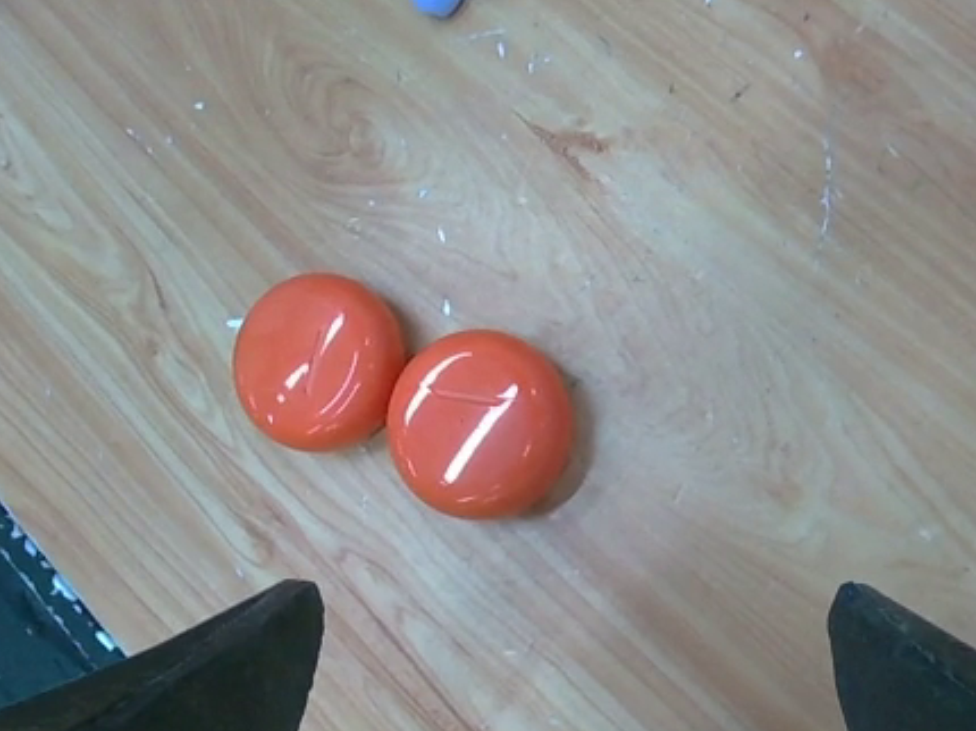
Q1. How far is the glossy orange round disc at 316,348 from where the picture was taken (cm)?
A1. Around 23.4 centimetres.

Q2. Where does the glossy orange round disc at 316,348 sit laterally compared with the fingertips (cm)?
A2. 7.2 centimetres to the left.

